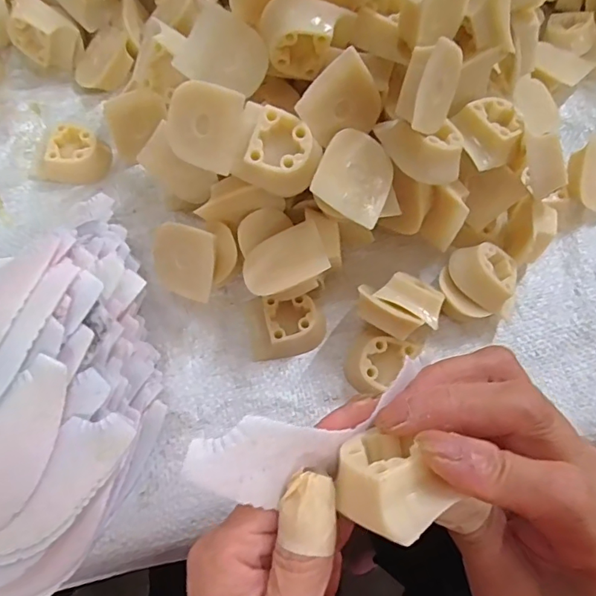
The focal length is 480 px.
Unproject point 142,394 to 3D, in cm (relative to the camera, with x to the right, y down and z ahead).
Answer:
(-7.9, 4.9, 24.4)

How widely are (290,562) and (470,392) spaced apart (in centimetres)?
7.9

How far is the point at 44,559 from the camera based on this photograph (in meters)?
0.20

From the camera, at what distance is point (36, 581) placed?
210 millimetres

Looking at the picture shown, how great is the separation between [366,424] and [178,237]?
0.15 m

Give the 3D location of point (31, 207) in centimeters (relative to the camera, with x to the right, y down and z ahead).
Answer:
(-17.4, -5.9, 31.5)

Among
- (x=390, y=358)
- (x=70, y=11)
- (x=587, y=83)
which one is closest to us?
(x=390, y=358)

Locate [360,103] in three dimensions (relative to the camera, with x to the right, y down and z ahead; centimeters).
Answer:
(3.2, -10.0, 24.9)

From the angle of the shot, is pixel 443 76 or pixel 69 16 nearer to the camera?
pixel 443 76

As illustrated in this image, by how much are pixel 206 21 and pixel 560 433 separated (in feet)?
0.86

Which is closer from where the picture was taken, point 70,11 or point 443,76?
point 443,76

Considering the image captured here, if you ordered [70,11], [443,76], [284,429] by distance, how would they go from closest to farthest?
1. [284,429]
2. [443,76]
3. [70,11]

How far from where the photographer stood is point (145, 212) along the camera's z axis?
316 mm

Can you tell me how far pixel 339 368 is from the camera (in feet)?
0.93

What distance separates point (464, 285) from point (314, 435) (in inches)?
6.12

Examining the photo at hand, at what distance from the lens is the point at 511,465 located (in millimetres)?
142

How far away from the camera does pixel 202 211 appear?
0.894 feet

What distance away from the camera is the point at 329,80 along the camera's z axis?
9.12 inches

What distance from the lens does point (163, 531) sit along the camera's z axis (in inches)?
9.96

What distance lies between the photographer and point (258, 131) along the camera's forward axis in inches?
9.28

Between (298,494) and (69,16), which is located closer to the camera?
(298,494)

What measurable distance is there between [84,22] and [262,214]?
20.3cm

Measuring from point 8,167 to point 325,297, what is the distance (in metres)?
0.22
